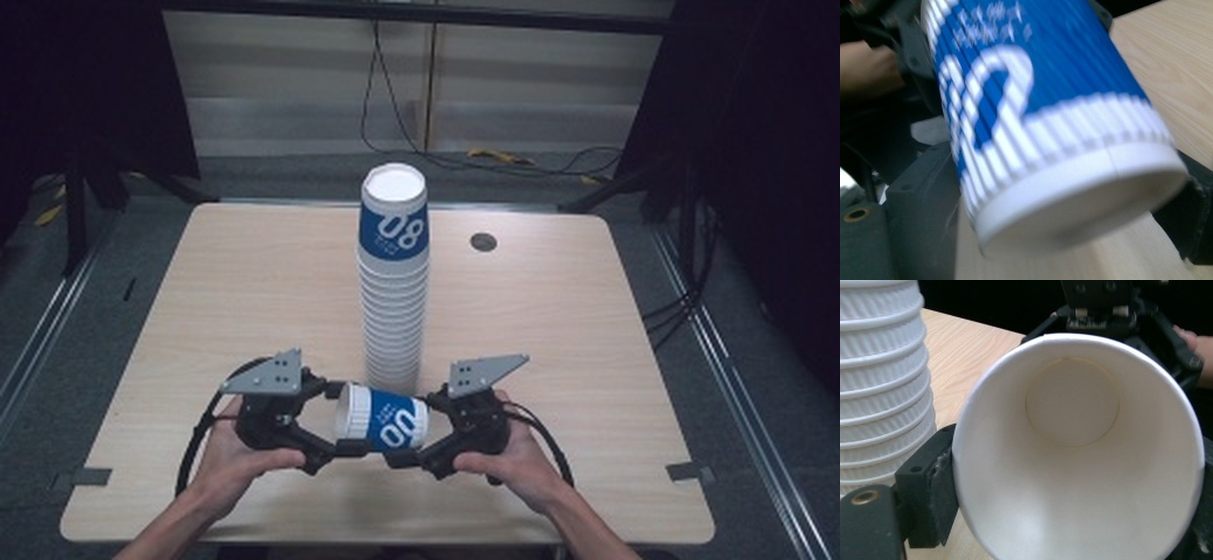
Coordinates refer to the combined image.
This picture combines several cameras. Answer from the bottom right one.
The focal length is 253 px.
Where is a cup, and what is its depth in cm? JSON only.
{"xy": [1077, 449], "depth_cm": 12.6}
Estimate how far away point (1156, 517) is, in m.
0.08
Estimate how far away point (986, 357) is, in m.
0.43
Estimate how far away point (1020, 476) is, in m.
0.10
